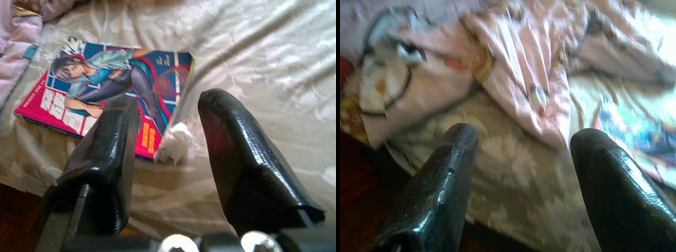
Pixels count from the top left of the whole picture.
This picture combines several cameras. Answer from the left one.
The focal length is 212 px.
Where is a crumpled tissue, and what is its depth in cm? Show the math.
Pixel: (173, 143)
Edges: (168, 160), (184, 124)
Span in pixels = √((184 − 168)² + (160 − 124)²) = 39 px
Actual span ≈ 4.5 cm
Distance from the camera = focal length × actual span / span in pixels = 212 × 4.5 / 39 = 24.5 cm
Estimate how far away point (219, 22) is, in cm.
33.8
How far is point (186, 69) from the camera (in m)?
0.27
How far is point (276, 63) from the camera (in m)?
0.28
